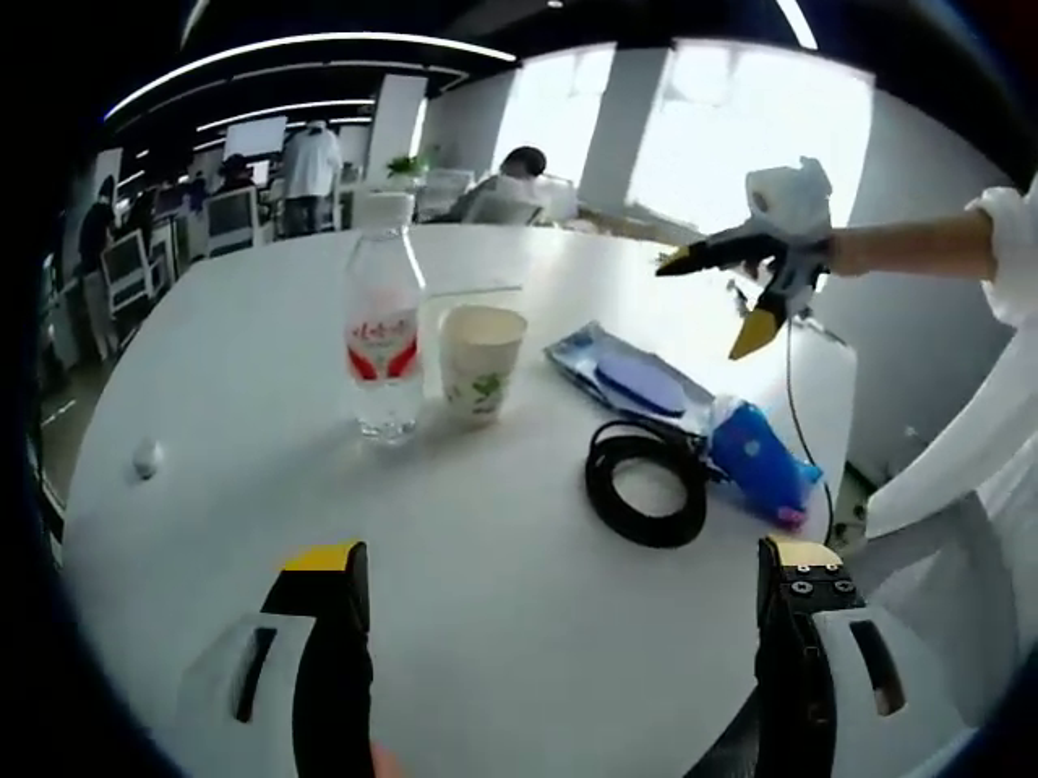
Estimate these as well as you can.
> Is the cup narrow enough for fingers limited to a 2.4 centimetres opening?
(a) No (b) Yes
a
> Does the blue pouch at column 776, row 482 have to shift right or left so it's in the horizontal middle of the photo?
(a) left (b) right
a
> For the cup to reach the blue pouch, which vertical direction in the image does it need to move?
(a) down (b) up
a
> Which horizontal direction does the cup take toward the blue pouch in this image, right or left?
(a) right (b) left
a
